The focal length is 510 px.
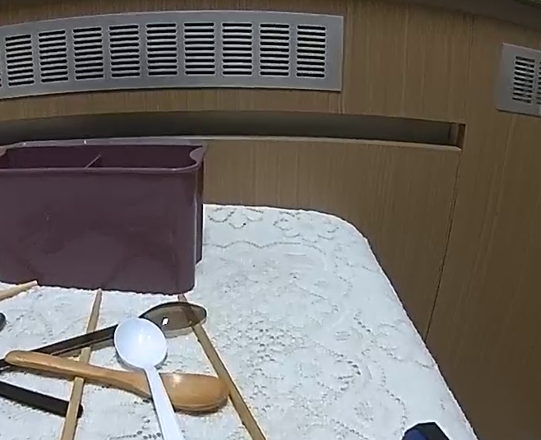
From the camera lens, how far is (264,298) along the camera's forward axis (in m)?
0.396

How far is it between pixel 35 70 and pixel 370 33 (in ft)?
1.143

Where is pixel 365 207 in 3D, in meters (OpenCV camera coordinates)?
(0.108, -0.015, 0.569)

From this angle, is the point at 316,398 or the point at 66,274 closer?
the point at 316,398

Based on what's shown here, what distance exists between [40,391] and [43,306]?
101mm

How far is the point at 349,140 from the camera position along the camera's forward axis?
54.3 centimetres

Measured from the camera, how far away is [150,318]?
13.71 inches

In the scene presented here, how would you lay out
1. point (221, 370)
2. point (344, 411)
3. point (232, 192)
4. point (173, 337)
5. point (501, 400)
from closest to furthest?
point (344, 411)
point (221, 370)
point (173, 337)
point (232, 192)
point (501, 400)

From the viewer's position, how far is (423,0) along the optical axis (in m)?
0.493

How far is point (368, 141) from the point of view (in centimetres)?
54.5

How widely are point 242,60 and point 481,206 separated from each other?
32.8 centimetres

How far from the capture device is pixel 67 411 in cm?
25.9

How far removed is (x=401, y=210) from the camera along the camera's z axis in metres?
0.574

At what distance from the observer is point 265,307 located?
0.384 m

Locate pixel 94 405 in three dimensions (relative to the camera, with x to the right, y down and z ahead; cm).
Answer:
(-10.2, 10.9, 27.0)

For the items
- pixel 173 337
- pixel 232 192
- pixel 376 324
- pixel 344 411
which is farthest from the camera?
pixel 232 192

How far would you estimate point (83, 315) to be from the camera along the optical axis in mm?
357

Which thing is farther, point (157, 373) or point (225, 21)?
point (225, 21)

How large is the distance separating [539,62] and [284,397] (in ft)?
1.625

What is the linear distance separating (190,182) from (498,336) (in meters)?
0.524

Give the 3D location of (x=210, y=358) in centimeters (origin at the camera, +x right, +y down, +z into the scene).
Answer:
(-3.9, 9.0, 32.1)

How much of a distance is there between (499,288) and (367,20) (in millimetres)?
382

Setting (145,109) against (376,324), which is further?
(145,109)
